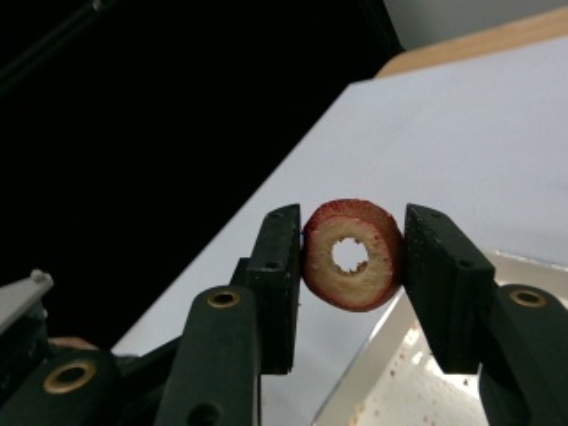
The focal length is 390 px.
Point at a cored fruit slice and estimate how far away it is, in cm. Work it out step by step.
Pixel: (359, 288)
Edges: (352, 199), (352, 311)
Size in pixels = 311 - 199 = 112 px
True size: about 2.5 cm
Depth = focal length * true size / size in pixels = 390 * 2.5 / 112 = 8.7 cm
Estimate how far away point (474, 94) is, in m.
0.365
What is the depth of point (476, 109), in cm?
34.6
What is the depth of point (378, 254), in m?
0.086
